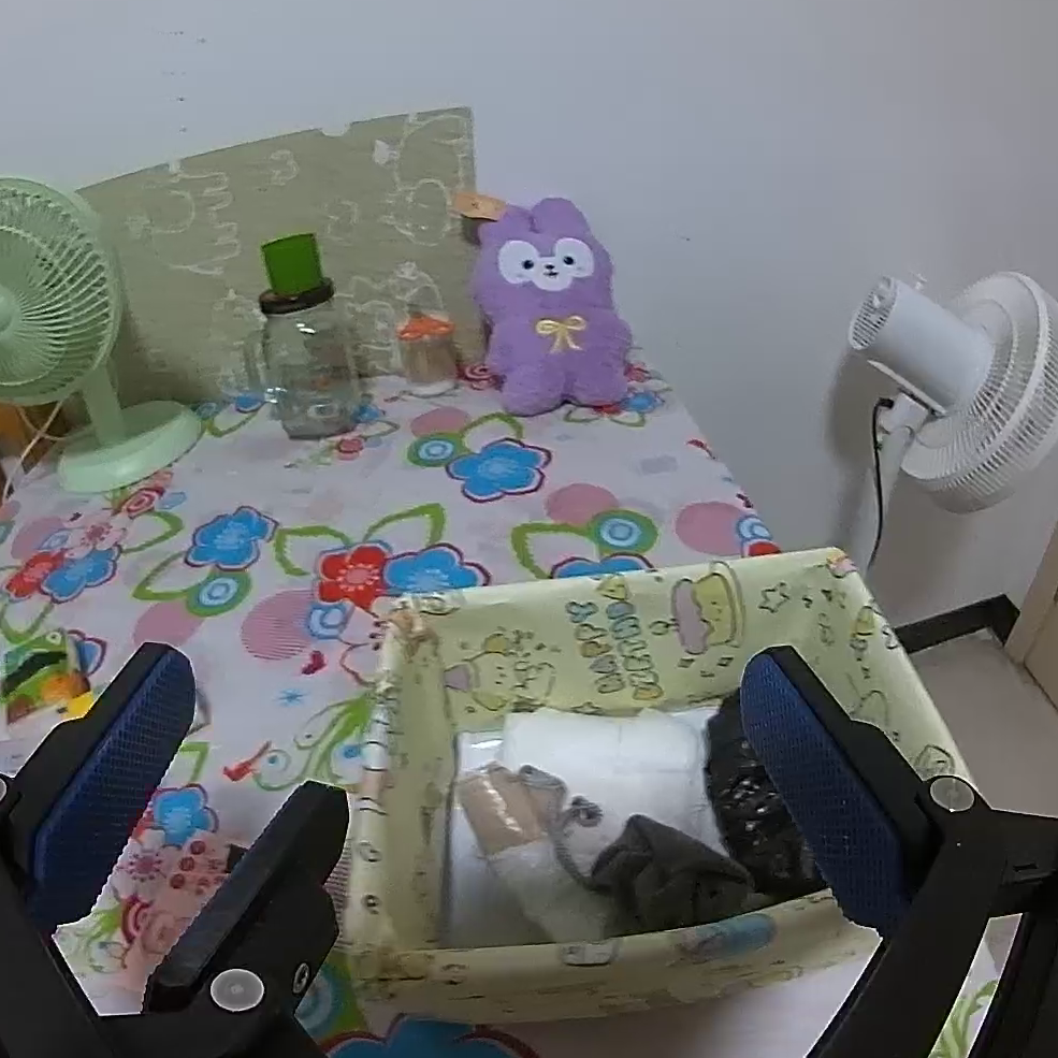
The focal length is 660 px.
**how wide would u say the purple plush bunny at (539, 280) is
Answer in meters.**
around 0.118 m

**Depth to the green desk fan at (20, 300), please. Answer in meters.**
around 0.441 m

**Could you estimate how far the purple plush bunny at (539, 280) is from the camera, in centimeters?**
around 58.8 cm

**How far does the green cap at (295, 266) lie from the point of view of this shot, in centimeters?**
around 54.7 cm

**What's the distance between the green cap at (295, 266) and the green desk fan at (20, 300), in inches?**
around 9.6 in

